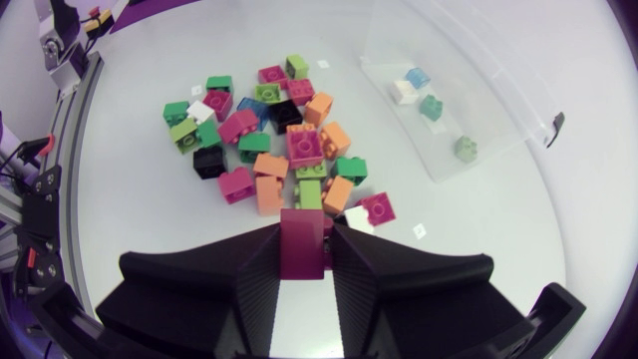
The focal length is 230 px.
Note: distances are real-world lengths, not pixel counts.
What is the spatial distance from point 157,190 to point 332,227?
0.220 meters

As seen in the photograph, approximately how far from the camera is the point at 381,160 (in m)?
0.274

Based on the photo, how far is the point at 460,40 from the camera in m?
0.146

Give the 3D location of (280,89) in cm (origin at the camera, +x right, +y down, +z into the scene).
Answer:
(-4.0, -10.8, 29.5)

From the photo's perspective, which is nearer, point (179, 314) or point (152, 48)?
point (179, 314)

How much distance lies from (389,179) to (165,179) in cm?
26.5

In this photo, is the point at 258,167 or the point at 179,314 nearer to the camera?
the point at 179,314

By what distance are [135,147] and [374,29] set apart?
1.191 feet

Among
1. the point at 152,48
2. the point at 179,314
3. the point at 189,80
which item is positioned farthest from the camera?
the point at 152,48

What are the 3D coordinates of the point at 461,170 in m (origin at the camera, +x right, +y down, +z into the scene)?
(0.173, 0.002, 0.219)

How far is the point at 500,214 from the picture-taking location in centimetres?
27.0

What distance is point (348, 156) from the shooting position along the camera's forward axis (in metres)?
0.270

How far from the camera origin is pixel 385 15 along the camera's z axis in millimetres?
233

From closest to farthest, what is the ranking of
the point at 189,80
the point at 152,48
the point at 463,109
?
the point at 463,109 → the point at 189,80 → the point at 152,48

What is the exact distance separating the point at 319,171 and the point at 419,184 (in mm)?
137

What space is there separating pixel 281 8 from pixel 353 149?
380 mm

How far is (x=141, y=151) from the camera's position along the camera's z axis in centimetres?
23.1

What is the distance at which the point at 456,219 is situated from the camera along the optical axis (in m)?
0.254

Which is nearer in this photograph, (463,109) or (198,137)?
(463,109)

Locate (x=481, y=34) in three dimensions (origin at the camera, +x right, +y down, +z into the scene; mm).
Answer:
(236, -184, 202)

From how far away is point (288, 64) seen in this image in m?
0.292

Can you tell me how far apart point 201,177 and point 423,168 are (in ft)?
0.901

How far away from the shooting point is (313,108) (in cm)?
25.3
